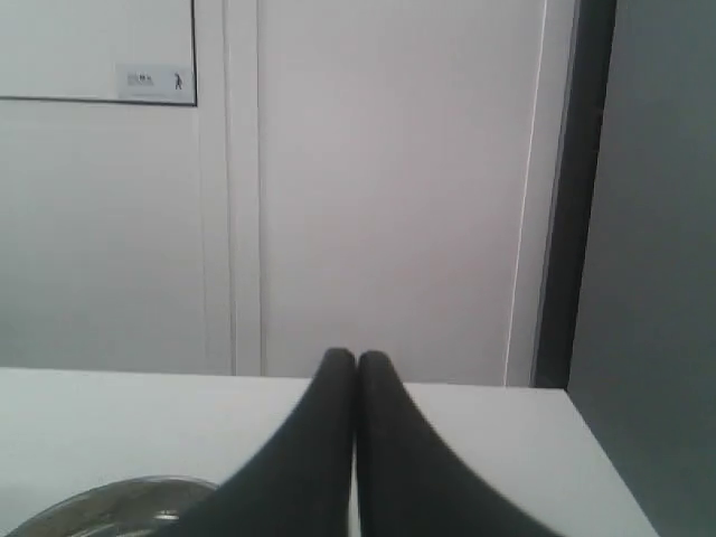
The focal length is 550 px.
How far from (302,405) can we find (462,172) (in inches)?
39.61

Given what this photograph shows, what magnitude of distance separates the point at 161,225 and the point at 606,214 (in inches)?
32.94

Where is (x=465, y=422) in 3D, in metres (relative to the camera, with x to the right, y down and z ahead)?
(0.129, 0.210, 0.661)

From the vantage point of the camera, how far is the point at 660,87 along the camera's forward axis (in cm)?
67.0

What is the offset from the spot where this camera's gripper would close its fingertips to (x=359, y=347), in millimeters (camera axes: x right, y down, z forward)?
(5, 179, 1027)

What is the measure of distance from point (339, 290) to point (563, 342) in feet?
1.424

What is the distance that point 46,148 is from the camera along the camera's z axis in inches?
44.81

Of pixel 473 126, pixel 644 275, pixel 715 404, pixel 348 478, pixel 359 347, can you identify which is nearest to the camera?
pixel 348 478

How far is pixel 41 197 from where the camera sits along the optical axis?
45.59 inches

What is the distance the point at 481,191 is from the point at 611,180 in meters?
0.296

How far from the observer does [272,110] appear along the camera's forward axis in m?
1.078

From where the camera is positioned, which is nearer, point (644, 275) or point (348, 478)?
point (348, 478)

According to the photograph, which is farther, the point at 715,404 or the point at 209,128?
the point at 209,128

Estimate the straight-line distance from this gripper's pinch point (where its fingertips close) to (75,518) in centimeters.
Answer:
43.8

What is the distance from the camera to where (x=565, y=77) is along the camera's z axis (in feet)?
3.291

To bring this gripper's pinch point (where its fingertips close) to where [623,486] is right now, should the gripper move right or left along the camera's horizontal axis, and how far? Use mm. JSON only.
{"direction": "right", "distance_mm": 268}

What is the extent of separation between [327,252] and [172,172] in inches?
13.84

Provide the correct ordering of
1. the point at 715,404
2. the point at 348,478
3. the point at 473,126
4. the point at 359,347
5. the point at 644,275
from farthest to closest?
the point at 359,347 > the point at 473,126 > the point at 644,275 > the point at 715,404 > the point at 348,478

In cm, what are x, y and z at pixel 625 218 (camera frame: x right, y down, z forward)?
(35.6, -3.6, 73.7)

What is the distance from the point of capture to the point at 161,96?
1.097 metres

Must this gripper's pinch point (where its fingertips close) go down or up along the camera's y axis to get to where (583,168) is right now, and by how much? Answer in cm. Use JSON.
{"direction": "up", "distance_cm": 16.3}

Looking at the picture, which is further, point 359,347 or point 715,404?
point 359,347

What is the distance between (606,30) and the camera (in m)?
0.891

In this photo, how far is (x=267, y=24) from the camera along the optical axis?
1.048m

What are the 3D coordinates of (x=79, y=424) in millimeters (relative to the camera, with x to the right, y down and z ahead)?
(-319, 205, 640)

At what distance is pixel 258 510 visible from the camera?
6.2cm

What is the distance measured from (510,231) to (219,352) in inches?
25.81
